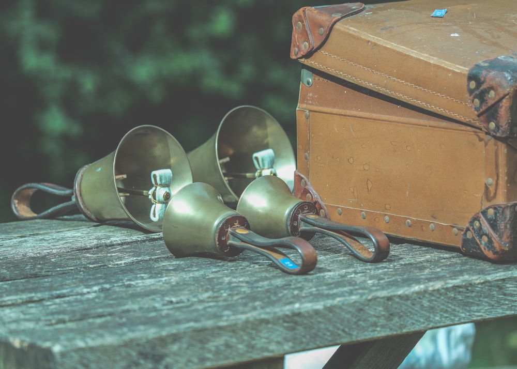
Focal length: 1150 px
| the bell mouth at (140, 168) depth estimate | 1.5 m. |
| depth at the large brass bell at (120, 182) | 1.5 m. |
